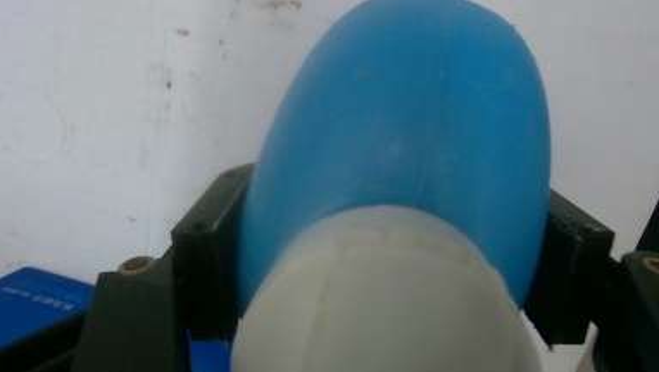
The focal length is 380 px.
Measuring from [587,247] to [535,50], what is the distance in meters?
0.16

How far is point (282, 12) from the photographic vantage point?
8.11 inches

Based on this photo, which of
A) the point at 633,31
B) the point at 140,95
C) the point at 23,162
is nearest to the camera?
the point at 633,31

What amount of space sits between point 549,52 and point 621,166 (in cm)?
7.8

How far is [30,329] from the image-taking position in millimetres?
218

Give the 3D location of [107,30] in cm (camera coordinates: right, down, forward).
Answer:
(-13.1, -9.2, 22.0)

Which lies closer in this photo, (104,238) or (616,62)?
(616,62)

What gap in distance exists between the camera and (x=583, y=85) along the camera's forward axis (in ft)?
0.65

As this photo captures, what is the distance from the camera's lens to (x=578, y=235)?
0.07 meters

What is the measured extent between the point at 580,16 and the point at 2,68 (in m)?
0.34

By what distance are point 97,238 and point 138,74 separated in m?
0.12

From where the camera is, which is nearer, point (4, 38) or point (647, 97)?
point (647, 97)

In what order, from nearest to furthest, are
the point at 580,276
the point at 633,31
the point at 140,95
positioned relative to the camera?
the point at 580,276 < the point at 633,31 < the point at 140,95

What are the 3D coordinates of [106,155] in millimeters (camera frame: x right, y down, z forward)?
(-143, -19, 241)

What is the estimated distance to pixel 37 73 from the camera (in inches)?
9.15

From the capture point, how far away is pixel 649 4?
0.18 m

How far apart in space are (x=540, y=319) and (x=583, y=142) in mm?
167

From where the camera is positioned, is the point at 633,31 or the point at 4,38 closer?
the point at 633,31

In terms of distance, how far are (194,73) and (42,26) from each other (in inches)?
3.82

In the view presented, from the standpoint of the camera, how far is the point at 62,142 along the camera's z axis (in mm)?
242

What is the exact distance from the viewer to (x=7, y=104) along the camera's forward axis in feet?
0.79

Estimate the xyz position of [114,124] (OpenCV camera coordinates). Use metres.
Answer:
(-0.134, -0.038, 0.235)

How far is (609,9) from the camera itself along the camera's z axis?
0.612 ft
